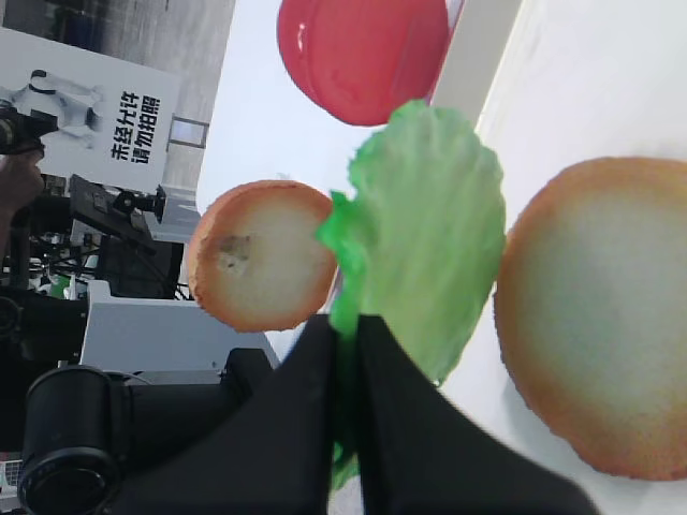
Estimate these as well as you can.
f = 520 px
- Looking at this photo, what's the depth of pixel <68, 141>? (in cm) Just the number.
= 253.5
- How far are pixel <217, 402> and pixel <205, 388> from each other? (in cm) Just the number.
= 2.1
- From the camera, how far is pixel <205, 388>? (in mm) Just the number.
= 450
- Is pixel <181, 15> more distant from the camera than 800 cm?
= No
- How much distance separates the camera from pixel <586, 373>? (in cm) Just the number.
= 17.0
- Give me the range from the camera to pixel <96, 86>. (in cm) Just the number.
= 251.7
